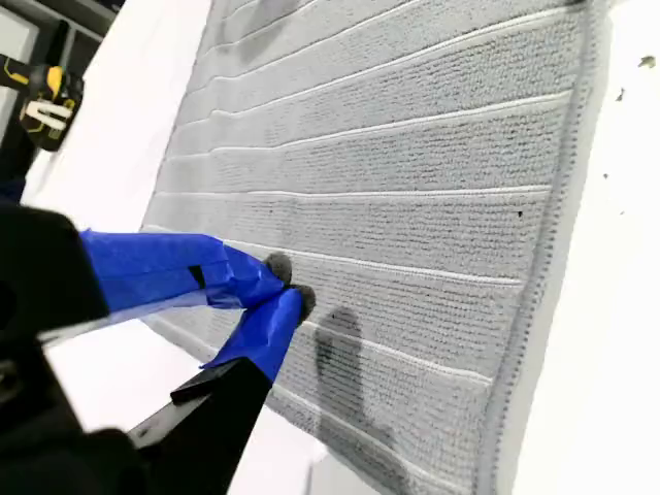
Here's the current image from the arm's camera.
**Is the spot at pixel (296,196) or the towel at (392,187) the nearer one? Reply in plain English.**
Comparing the spot at pixel (296,196) with the towel at (392,187), the nearer to the camera is the towel at (392,187).

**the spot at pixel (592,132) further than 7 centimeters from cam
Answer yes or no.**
yes

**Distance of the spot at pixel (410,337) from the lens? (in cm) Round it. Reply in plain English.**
The range from the camera to the spot at pixel (410,337) is 13 centimeters.

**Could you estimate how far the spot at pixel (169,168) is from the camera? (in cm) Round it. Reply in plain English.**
The spot at pixel (169,168) appears at a camera distance of 31 centimeters.

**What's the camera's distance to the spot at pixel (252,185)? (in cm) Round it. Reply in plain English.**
The camera is separated from the spot at pixel (252,185) by 22 centimeters.

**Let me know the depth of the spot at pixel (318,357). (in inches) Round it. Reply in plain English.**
From where the picture was taken, the spot at pixel (318,357) is about 6 inches away.

